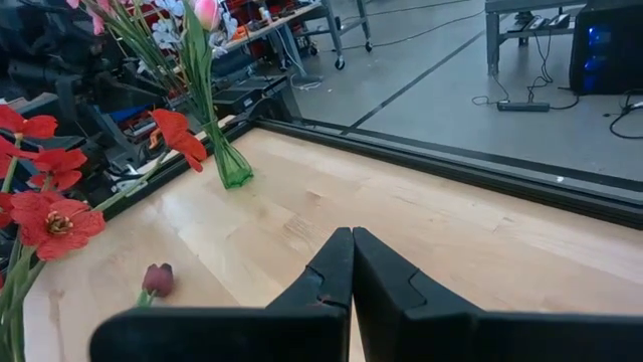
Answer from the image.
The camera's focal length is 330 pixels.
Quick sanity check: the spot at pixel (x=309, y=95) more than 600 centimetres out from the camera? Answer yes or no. no
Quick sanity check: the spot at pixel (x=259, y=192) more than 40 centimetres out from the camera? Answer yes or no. yes
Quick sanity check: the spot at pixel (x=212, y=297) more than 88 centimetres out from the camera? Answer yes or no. no
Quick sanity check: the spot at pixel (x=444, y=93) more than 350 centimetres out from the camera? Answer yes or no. no
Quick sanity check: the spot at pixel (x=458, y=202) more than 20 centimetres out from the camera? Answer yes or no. yes
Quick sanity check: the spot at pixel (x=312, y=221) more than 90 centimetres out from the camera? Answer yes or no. no
